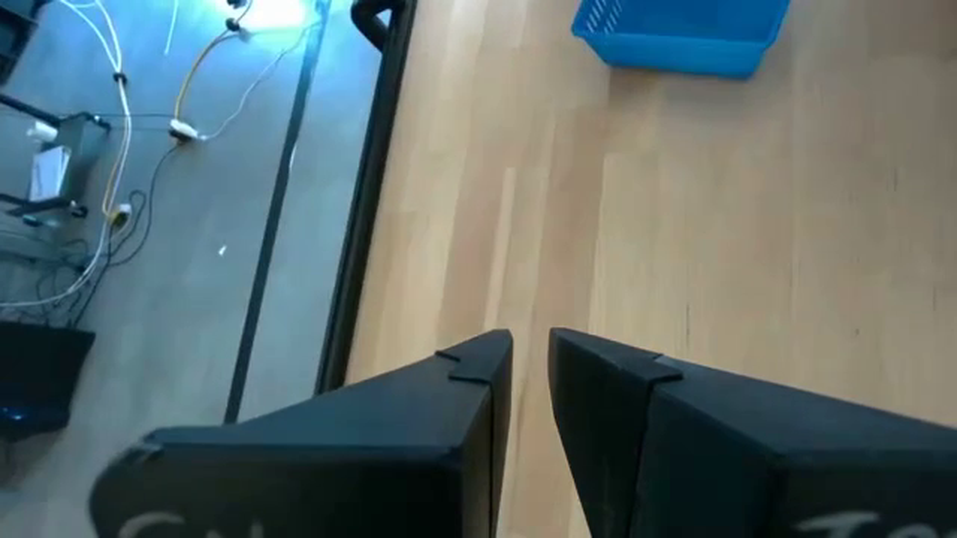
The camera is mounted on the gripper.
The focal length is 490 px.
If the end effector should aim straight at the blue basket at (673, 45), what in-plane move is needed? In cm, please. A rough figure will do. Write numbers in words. fourteen centimetres to the right; ten centimetres up
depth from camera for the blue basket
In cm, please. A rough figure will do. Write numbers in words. thirty-seven centimetres
